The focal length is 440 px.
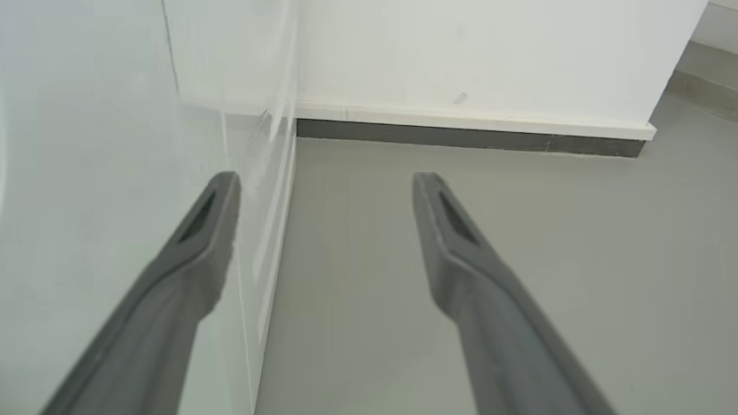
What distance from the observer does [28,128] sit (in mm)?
163

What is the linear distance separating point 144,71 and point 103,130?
1.42 inches

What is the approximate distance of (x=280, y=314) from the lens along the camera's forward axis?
582 millimetres

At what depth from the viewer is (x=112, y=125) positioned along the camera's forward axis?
164 mm

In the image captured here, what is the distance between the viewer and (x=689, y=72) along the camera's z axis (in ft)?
3.795

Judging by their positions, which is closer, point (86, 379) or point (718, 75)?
point (86, 379)

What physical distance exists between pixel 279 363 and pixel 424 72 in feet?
1.789

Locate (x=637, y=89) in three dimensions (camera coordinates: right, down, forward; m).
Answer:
(0.485, -0.216, 0.822)

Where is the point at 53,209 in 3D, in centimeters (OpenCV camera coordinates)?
(-15.0, 0.2, 19.4)

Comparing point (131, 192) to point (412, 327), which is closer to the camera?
point (131, 192)

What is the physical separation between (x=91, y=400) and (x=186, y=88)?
0.441ft

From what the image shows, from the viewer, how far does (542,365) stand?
7.1 centimetres

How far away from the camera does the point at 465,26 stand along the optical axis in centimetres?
73.6

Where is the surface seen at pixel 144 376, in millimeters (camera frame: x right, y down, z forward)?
(-33, 25, 64)

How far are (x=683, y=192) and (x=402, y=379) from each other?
26.35 inches

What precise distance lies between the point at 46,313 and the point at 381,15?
2.147ft

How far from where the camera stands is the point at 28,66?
0.145 m

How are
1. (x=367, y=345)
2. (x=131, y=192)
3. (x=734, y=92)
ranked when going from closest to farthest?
(x=131, y=192) → (x=367, y=345) → (x=734, y=92)

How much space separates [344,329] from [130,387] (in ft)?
1.733

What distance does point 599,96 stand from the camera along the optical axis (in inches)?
32.66

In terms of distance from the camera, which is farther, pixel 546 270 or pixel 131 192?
pixel 546 270

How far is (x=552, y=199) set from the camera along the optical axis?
2.655 ft

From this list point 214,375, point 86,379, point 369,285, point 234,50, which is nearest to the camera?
point 86,379
